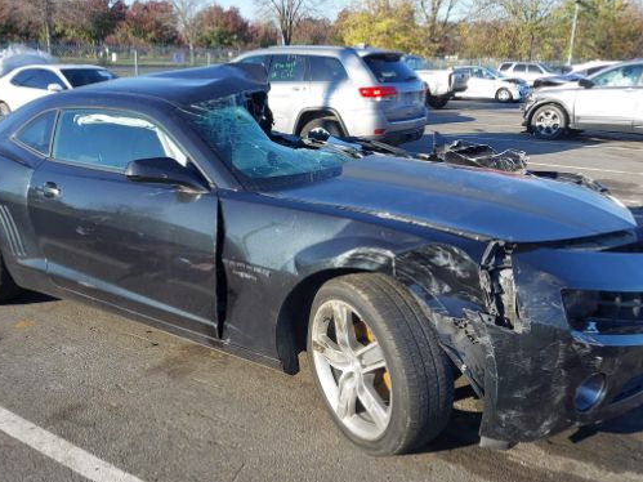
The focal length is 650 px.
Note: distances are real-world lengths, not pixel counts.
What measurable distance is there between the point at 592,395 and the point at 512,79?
2510 cm

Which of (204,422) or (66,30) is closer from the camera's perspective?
(204,422)

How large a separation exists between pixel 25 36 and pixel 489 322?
54.0 metres

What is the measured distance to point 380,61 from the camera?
10.1m

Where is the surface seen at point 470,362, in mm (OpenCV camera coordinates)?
(555, 453, 2449)

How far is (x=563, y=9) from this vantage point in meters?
47.8

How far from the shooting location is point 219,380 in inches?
135

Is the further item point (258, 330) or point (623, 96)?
point (623, 96)

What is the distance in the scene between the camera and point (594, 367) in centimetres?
243

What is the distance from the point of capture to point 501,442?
252 centimetres

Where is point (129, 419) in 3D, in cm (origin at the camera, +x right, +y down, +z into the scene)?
(-91, 85, 305)

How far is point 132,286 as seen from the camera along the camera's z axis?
3.43 meters

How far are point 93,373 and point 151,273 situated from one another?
0.68m

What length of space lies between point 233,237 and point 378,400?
3.20 ft

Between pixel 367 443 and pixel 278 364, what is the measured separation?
553 mm

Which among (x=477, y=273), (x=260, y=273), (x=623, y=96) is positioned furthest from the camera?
(x=623, y=96)

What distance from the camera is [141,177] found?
10.1 ft

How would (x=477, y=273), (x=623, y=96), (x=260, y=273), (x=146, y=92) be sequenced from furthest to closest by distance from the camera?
1. (x=623, y=96)
2. (x=146, y=92)
3. (x=260, y=273)
4. (x=477, y=273)

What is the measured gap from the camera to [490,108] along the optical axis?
74.0 ft

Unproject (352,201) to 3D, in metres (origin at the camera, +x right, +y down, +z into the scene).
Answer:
(0.14, -0.18, 3.00)

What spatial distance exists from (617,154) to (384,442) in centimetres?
1103

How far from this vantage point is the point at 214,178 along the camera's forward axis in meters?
3.16

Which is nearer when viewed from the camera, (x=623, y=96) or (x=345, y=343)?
(x=345, y=343)
